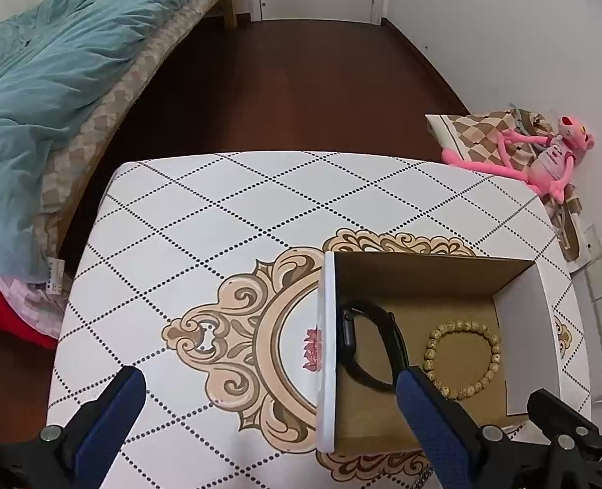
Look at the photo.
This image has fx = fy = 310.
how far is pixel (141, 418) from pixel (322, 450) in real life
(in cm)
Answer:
14.9
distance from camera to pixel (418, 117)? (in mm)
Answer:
1135
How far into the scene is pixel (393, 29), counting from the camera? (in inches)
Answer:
65.1
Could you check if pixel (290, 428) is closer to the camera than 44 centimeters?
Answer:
Yes.
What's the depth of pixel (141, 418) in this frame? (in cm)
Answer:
18.4
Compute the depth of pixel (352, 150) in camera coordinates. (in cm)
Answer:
98.7
